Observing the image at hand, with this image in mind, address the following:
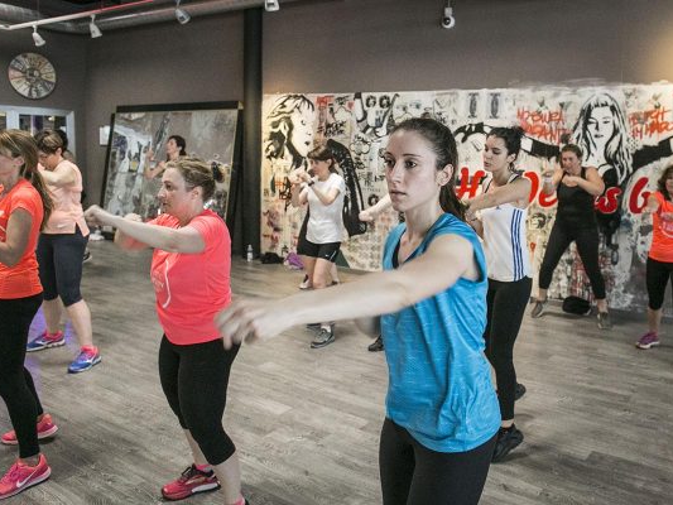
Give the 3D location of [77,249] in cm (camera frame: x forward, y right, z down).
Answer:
(410, -173, -2)

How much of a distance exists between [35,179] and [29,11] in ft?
25.8

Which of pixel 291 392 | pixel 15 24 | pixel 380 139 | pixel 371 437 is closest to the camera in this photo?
pixel 371 437

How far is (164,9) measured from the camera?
831 centimetres

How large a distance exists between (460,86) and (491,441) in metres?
5.65

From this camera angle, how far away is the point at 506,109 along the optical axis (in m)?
6.22

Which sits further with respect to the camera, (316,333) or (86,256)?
(86,256)

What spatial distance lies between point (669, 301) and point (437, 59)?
11.3 ft

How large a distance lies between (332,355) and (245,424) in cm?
127

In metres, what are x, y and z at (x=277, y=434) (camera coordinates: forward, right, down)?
(3.14, -0.31, 0.94)

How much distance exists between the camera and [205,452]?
2214 millimetres

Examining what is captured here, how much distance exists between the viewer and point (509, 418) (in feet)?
9.59

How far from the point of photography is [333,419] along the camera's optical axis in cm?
333

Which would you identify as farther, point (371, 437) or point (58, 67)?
point (58, 67)

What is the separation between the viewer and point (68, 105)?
10581 mm

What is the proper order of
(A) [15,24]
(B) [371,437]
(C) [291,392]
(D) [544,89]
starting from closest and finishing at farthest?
(B) [371,437] → (C) [291,392] → (D) [544,89] → (A) [15,24]

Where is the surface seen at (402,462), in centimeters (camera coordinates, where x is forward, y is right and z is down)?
(152, 16, 53)

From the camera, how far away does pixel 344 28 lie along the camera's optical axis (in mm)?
7383

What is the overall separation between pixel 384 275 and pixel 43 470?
2259 mm

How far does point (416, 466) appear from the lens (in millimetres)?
1450

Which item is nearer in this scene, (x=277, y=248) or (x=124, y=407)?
(x=124, y=407)

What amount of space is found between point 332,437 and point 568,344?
2.50 m

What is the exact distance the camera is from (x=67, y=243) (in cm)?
402
